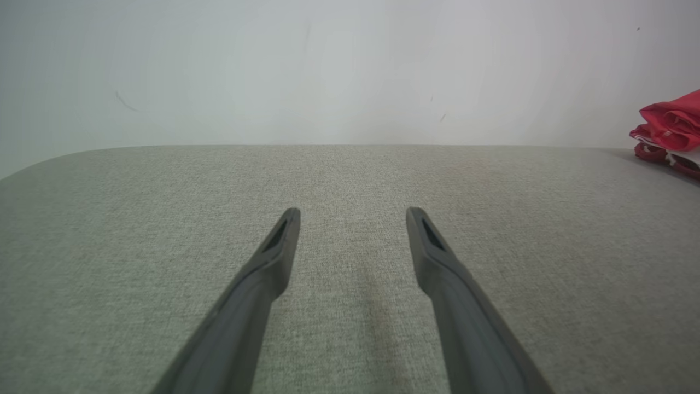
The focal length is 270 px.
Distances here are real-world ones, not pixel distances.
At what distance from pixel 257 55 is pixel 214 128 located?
0.479ft

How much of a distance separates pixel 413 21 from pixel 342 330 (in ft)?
1.526

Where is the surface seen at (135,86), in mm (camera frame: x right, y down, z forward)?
(-342, -166, 416)

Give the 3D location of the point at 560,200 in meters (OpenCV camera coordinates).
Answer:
(0.192, 0.009, 0.236)

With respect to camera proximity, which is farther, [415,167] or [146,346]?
[415,167]

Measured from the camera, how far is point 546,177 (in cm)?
28.0

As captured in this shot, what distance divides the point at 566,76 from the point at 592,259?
1.644 feet

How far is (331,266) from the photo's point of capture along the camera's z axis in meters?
0.158

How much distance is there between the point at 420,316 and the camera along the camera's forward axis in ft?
0.438

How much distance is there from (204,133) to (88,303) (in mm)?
389

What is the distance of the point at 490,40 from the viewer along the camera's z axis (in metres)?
0.455

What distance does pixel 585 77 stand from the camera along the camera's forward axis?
51.0 cm

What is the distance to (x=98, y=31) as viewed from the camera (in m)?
0.373

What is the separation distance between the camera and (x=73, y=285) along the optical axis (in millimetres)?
140

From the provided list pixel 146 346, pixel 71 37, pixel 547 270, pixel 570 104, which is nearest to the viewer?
pixel 146 346

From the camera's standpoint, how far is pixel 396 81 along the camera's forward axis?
46.9cm

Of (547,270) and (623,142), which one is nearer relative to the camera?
(547,270)

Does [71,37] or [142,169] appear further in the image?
[71,37]

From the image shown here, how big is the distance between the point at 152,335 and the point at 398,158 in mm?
259

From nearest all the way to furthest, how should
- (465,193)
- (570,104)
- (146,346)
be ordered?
(146,346)
(465,193)
(570,104)

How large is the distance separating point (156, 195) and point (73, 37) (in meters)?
0.376

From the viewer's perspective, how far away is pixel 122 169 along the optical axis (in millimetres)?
262

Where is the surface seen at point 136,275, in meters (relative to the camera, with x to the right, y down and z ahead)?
(-0.120, 0.049, 0.148)
